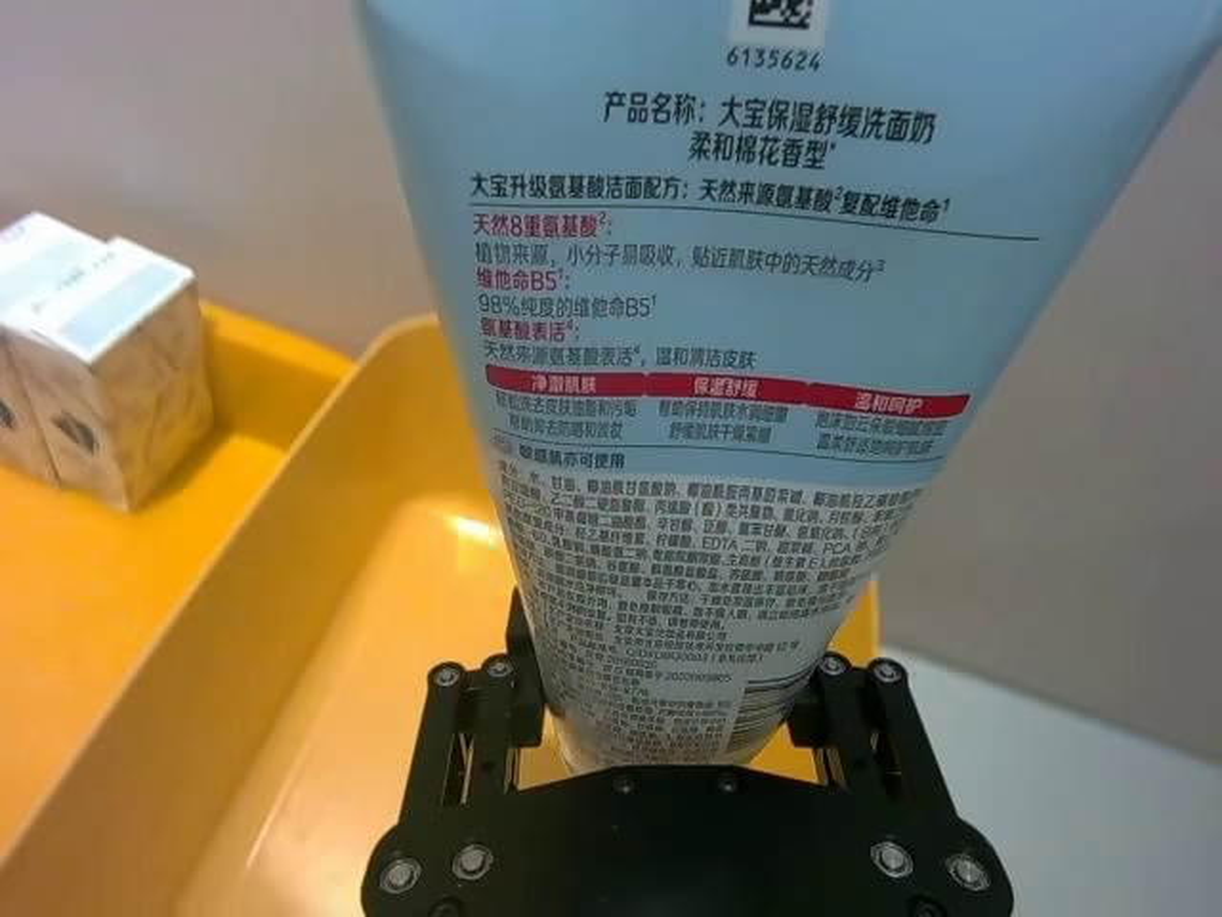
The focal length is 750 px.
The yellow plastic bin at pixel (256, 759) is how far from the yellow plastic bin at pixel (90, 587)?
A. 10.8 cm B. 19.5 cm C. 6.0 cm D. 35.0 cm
A
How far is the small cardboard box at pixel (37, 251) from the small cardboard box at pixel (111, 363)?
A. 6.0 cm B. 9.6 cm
A
